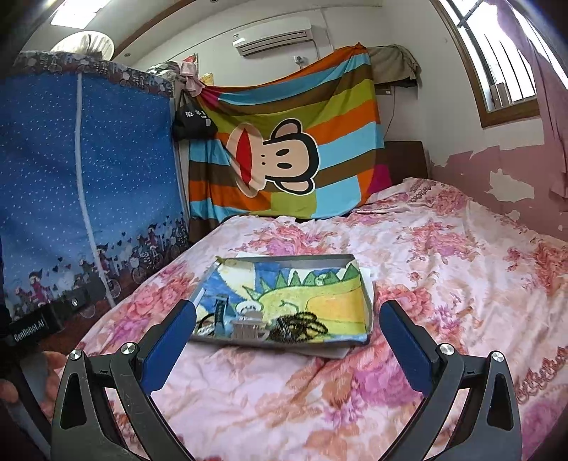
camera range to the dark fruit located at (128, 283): not in view
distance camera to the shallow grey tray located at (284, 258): 537 millimeters
